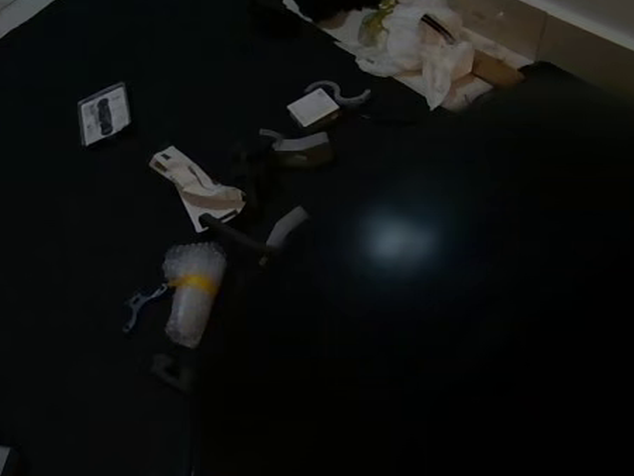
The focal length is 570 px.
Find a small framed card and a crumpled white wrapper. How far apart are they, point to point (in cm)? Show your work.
Small framed card: at (104, 113), depth ≈ 109.1 cm
Crumpled white wrapper: at (196, 183), depth ≈ 92.7 cm
Gap across the image ≈ 26.1 cm
Depth gap = 109.1 − 92.7 = 16.4 cm
Distance = √(gap across the image² + depth gap²) = √(26.1² + 16.4²) = 30.8 cm
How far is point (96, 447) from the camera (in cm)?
79.8
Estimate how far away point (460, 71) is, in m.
0.93
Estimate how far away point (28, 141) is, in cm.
112.3
